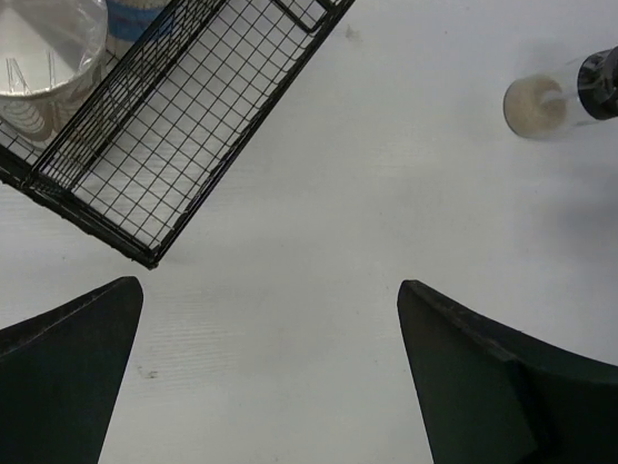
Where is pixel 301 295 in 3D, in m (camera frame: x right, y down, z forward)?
(-0.007, 0.059, 0.402)

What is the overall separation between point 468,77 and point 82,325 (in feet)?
1.512

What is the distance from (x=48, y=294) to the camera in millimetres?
325

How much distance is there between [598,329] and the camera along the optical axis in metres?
0.543

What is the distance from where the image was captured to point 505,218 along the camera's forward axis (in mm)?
485

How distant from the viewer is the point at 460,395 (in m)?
0.099

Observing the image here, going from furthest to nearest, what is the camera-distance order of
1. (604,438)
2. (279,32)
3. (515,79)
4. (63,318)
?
(515,79)
(279,32)
(63,318)
(604,438)

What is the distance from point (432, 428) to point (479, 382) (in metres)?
0.035

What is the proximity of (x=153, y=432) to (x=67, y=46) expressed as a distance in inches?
12.32

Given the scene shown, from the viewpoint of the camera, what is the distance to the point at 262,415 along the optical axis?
39.1 cm

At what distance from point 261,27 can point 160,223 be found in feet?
0.634

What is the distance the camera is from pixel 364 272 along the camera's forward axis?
1.393ft

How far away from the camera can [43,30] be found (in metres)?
0.156

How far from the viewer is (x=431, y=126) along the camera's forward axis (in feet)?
1.470

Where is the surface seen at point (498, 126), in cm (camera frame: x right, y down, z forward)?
(20.4, -11.4, 47.9)

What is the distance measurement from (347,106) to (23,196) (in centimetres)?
28.6

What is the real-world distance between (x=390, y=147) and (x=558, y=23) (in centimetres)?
26.5

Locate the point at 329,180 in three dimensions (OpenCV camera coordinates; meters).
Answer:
(0.019, -0.048, 0.409)

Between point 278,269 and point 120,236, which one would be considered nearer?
point 120,236

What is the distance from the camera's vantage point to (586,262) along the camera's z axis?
53.2 cm

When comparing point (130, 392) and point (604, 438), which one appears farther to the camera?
point (130, 392)

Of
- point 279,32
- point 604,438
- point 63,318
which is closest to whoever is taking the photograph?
point 604,438

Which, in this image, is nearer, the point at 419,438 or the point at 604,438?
the point at 604,438
